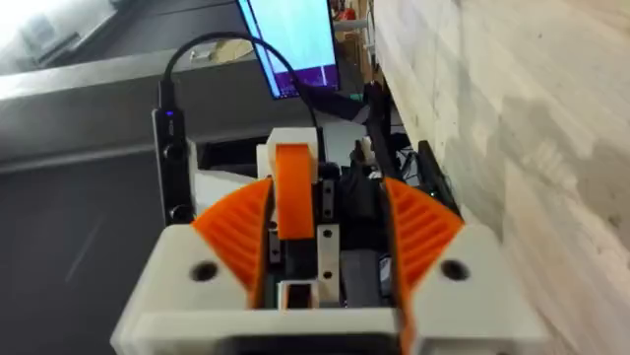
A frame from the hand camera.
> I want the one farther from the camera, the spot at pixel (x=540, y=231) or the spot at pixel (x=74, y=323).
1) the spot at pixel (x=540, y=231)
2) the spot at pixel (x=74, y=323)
2) the spot at pixel (x=74, y=323)
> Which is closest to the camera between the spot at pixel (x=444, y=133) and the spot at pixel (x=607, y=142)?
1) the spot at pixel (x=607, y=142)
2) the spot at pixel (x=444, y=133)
1) the spot at pixel (x=607, y=142)
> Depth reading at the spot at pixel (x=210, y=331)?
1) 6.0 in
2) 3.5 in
2) 3.5 in
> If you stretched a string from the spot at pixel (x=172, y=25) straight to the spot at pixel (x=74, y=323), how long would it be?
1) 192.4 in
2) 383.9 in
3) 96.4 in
3) 96.4 in
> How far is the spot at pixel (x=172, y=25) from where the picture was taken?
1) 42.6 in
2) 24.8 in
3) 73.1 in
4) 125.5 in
4) 125.5 in
